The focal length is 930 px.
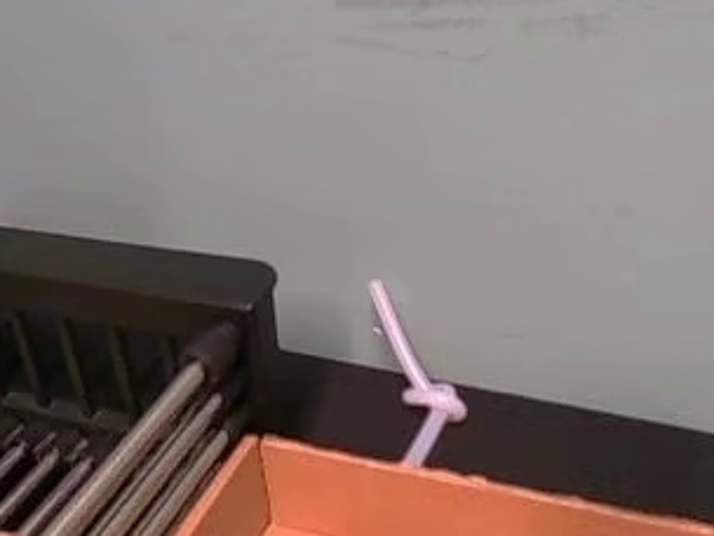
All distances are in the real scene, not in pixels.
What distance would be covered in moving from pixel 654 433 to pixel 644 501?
0.135ft

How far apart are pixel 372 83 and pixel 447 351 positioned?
0.121 m

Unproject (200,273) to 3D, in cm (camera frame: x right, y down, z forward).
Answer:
(-5.5, 0.2, 32.6)

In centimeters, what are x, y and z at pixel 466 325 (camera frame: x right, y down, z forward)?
(4.7, 2.5, 40.1)

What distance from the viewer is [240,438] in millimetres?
321

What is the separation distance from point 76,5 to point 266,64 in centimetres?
9.4

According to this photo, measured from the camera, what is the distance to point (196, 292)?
1.032ft

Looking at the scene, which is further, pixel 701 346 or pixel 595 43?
pixel 701 346

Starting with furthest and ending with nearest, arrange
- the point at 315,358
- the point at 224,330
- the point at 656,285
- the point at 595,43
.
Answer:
the point at 315,358 > the point at 656,285 > the point at 595,43 > the point at 224,330

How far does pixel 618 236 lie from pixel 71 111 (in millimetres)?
253

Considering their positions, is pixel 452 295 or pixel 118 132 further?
pixel 118 132

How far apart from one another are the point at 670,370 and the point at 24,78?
0.318m

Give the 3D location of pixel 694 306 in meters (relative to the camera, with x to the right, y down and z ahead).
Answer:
(0.129, 0.015, 0.356)

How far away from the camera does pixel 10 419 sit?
0.377 meters

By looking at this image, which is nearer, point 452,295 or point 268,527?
point 268,527

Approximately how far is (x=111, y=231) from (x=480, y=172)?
7.69 inches

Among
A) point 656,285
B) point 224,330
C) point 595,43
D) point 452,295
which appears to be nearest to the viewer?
point 224,330

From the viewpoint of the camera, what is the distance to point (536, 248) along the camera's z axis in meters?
0.372

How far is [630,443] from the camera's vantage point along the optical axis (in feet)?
1.190

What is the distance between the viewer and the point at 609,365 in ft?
1.252

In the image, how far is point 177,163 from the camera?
0.426 meters

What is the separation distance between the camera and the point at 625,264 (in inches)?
14.13

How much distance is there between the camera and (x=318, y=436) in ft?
1.246
